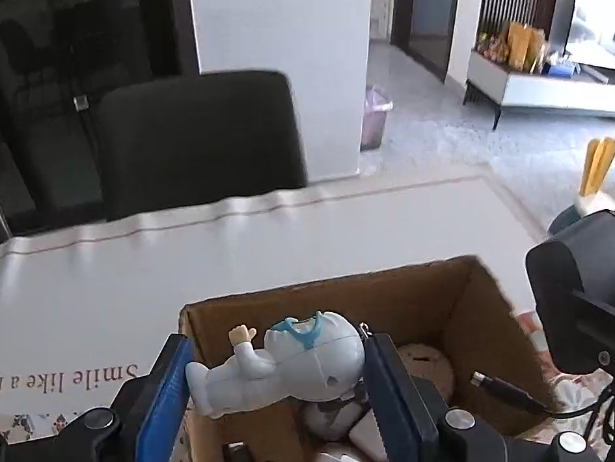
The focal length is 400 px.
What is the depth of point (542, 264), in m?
0.120
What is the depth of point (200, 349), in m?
0.306
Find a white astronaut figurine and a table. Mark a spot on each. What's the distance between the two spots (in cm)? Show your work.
White astronaut figurine: at (283, 369), depth ≈ 10.1 cm
Table: at (75, 301), depth ≈ 46.3 cm
Gap across the image ≈ 26.5 cm
Depth gap = 46.3 - 10.1 = 36.2 cm
Distance = √(gap across the image² + depth gap²) = √(26.5² + 36.2²) = 44.9 cm
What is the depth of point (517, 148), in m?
2.005
